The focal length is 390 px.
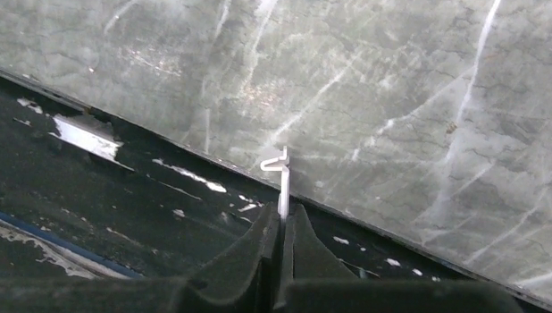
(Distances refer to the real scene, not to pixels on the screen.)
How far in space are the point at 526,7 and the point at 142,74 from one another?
0.430 ft

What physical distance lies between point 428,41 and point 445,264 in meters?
0.084

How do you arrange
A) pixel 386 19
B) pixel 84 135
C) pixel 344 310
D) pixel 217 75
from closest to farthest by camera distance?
pixel 344 310 → pixel 386 19 → pixel 217 75 → pixel 84 135

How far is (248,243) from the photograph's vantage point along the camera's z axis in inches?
4.02

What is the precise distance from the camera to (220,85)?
0.469 feet

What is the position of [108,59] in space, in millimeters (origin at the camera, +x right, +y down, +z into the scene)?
(-63, -36, 150)

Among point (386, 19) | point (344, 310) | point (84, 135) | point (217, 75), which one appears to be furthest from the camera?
point (84, 135)

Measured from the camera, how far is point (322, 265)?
0.085 metres

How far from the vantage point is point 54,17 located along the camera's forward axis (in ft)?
0.490

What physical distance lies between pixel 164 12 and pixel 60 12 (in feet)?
0.138

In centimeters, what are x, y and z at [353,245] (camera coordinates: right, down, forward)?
(3.1, 3.5, 15.1)

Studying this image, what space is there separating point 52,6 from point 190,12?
55mm

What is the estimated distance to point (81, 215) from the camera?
0.585 ft

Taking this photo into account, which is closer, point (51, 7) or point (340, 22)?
point (340, 22)

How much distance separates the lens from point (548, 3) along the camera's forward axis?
109 mm

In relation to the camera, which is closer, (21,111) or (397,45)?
(397,45)

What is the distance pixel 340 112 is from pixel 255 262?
6.8cm

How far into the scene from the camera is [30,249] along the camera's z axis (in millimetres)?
186

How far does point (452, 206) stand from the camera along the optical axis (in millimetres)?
137

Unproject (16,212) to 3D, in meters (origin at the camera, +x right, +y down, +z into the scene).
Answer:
(-0.120, 0.026, 0.186)

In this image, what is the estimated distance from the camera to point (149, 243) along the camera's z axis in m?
0.175

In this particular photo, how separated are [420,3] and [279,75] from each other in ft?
0.167

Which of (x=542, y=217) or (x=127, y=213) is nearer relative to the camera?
(x=542, y=217)
